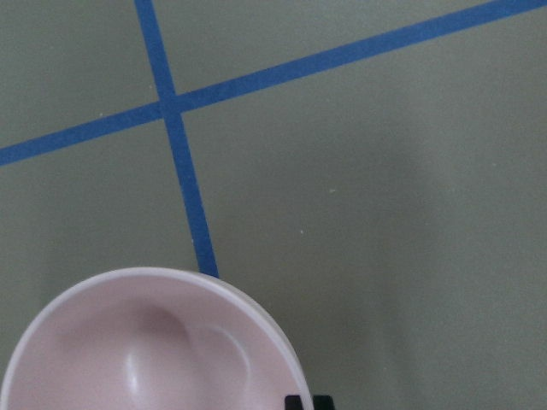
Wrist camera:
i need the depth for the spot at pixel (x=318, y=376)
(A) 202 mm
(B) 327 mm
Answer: A
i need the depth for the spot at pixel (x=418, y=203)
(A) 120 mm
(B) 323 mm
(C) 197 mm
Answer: C
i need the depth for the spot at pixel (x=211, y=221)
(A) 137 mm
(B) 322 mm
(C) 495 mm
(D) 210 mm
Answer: D
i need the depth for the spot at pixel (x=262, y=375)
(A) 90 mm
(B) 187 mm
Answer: B
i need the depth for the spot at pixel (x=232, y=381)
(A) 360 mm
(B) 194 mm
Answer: B
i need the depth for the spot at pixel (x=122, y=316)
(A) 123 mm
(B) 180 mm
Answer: B
